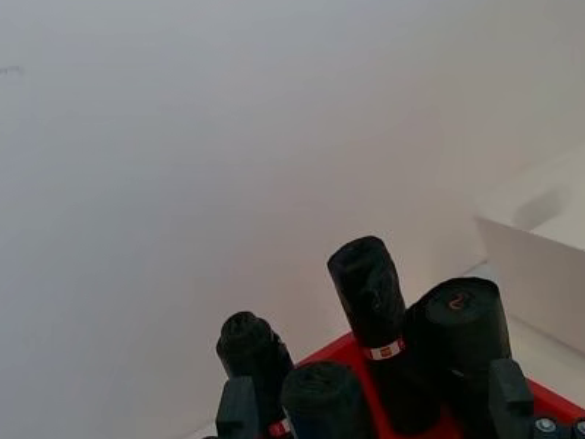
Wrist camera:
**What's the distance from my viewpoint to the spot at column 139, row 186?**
48.8 cm

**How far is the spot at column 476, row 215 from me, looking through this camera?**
51.0 cm

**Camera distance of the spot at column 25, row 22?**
43.4 cm

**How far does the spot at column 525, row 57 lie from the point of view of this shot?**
61.9 cm

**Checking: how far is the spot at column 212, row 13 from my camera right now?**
48.2 cm

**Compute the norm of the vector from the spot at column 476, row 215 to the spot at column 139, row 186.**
29.3 cm

